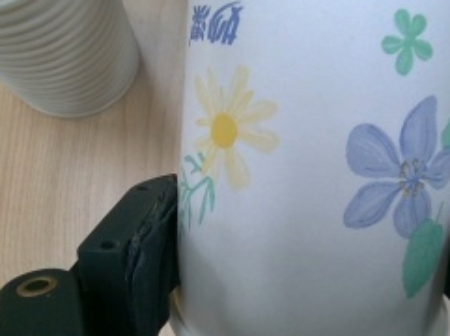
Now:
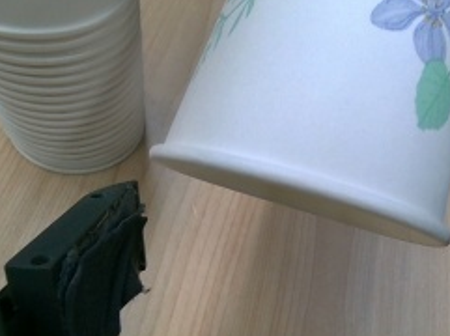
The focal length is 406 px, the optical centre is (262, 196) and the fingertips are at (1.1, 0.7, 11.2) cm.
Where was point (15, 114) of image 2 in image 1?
[14, 78]
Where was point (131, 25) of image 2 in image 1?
out of view
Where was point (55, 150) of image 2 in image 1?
[61, 100]
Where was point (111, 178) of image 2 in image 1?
[120, 113]
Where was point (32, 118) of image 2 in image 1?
[30, 79]
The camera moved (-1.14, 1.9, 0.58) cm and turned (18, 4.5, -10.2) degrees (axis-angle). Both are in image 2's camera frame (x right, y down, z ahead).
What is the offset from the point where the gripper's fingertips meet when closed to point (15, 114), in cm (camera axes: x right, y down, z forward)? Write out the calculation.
Same point in image 1: (14, 78)
Lens distortion: small
With the camera's turn undone = (14, 78) rotated by (-18, -4.5, 10.2) degrees = (-2, 162)
Disparity in y = 162 − 114 = 48 px
Pixels from centre = 162 − 196 = -34 px
Depth = (focal length × move down − pixels from centre × move ahead) ÷ disparity = (406 × 1.9 − (-34) × 0.58) ÷ 48 = (771.4 − (-19.72)) ÷ 48 = 791.12 ÷ 48 = 16.5 cm
Right of the camera ≈ -10.2 cm
Down from the camera ≈ -3.4 cm
Offset = (right, down, depth) − fingertips = (-10.2, -3.4, 16.5) − (1.1, 0.7, 11.2) = (-11.3, -4.1, 5.3) cm
Between the fingers? no
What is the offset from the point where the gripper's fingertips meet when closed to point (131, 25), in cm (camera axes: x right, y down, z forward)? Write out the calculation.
Same point in image 1: out of view, so can't triangulate
Estimated depth ≈ 16.0 cm
Right of the camera = (x − centre x) × depth ÷ focal length = (131 − 262) × 16.0 ÷ 406 = -5.2 cm
Down from the camera = (y − centre y) × depth ÷ focal length = (25 − 196) × 16.0 ÷ 406 = -6.7 cm
Offset = (right, down, depth) − fingertips = (-5.2, -6.7, 16.0) − (1.1, 0.7, 11.2) = (-6.3, -7.4, 4.8) cm
Between the fingers? no
